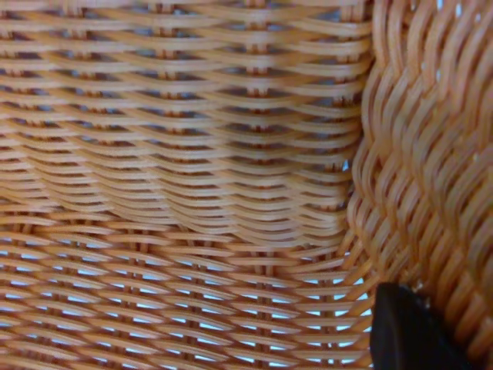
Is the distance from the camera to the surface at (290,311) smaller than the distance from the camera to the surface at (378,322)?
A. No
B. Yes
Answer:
A
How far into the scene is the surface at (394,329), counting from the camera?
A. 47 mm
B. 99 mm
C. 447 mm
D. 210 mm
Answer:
B
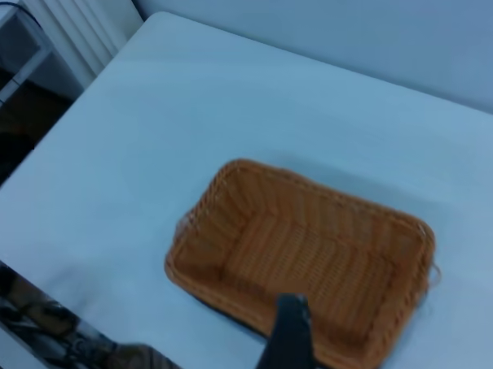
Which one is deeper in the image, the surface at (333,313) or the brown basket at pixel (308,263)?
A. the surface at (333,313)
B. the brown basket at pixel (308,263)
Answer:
B
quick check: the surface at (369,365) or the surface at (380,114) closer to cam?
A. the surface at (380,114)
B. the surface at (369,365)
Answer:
B
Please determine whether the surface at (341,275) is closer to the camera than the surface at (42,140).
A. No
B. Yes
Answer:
B
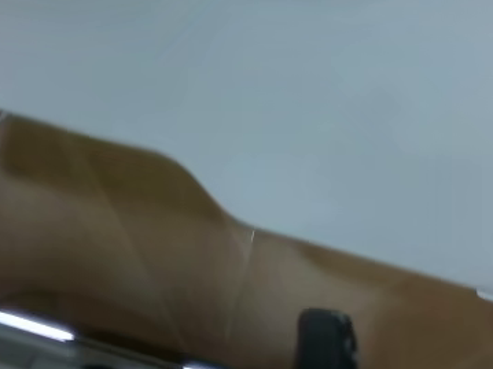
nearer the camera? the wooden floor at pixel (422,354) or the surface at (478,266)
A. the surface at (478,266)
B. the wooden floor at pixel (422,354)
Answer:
A
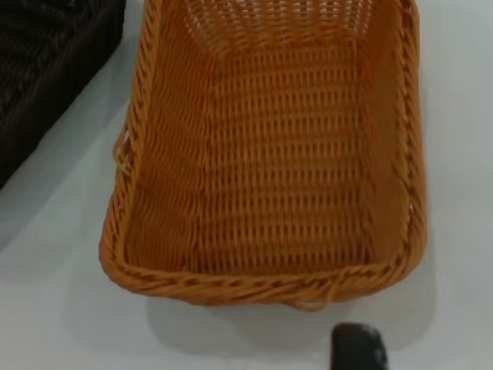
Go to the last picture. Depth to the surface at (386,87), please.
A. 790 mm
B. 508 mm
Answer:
B
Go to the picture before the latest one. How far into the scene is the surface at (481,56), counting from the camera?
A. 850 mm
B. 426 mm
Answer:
B
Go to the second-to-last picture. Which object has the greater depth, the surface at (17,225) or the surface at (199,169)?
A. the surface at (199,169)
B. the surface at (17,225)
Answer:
B
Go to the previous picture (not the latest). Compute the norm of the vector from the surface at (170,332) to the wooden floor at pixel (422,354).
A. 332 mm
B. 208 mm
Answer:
A
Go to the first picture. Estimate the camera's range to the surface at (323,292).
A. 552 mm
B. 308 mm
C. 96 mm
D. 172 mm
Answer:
D
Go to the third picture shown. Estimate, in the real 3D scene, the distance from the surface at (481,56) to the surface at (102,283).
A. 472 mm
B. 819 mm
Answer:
B
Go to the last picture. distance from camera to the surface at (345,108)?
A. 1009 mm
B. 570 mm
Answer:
B
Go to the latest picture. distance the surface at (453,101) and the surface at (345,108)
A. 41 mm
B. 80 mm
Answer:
B
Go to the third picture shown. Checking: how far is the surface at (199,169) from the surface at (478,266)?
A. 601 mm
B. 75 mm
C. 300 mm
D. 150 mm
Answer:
D
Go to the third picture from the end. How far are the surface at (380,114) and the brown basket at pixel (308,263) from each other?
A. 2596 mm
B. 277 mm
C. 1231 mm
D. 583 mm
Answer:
B
